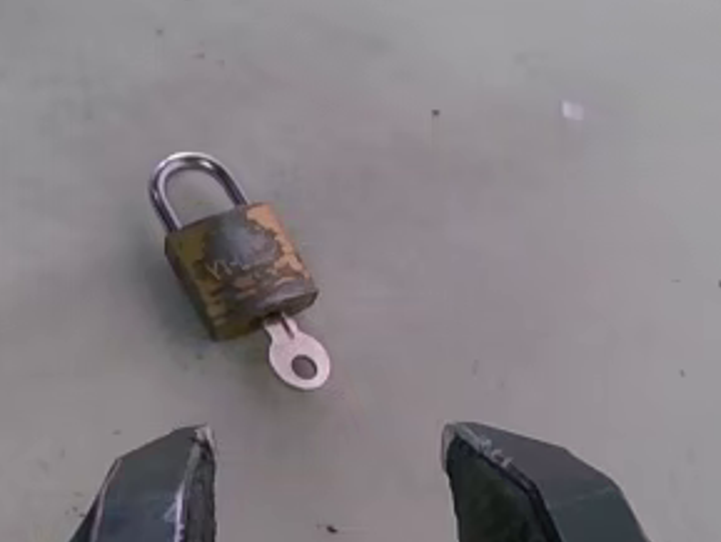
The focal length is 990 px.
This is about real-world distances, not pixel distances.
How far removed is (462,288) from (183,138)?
7.1cm

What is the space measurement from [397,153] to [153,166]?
0.189 feet

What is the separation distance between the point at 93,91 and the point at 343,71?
6.1cm

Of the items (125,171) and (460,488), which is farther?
(125,171)

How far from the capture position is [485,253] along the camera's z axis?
22.9cm

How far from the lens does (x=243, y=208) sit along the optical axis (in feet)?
0.673

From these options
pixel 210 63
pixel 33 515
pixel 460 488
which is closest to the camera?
pixel 460 488

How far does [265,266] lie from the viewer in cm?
20.0

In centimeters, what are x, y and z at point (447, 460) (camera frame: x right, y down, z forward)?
(0.9, 1.9, 9.8)

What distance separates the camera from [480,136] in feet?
0.814

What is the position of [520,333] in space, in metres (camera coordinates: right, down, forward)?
(0.034, 0.014, 0.219)

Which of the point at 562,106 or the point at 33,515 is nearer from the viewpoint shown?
the point at 33,515

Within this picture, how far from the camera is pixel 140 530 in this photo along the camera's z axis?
0.071m

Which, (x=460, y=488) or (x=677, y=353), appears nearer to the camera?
(x=460, y=488)

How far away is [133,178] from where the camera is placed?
21.6cm

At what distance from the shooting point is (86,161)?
0.709ft

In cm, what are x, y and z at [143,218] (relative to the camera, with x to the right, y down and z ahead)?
(-4.7, -1.1, 21.2)

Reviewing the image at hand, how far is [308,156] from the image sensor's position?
0.759 ft

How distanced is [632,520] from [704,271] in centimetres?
17.9

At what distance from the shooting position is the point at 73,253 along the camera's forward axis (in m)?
0.203

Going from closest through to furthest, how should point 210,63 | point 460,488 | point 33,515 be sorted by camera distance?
point 460,488 < point 33,515 < point 210,63

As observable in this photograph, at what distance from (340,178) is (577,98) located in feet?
0.233

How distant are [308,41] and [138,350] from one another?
0.097 meters
